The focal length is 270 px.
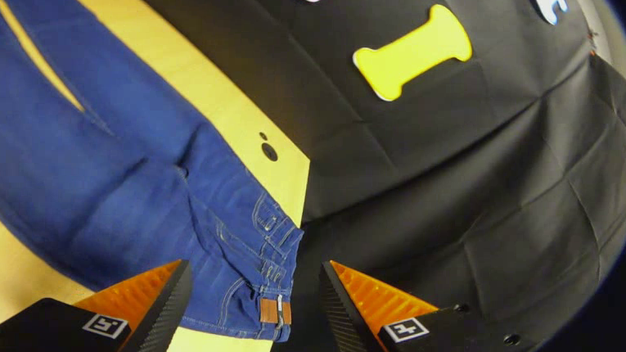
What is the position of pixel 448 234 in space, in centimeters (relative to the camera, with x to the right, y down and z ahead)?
(38.8, 19.1, 65.7)

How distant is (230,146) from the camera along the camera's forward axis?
0.471 m

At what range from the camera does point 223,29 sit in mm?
502

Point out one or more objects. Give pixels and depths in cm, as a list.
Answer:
- jeans [75,142]: 19.5 cm
- waist [271,275]: 36.0 cm

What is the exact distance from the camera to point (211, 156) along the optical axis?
40.0cm

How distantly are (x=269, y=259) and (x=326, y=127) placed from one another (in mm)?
431

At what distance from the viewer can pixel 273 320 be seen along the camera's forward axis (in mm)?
302

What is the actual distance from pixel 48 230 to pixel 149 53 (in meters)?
0.440

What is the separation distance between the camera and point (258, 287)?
320mm

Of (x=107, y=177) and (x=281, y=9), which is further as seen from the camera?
(x=281, y=9)

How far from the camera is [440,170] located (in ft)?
2.377

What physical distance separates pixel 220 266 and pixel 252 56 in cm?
52.4

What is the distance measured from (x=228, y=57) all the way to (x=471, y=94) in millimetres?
624

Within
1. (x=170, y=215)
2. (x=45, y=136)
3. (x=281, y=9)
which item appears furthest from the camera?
(x=281, y=9)

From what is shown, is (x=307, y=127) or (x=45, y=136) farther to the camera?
(x=307, y=127)

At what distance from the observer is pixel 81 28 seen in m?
0.233

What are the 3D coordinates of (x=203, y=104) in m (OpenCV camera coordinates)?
(-0.224, -0.167, 0.486)

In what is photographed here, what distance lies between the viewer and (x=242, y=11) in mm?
460
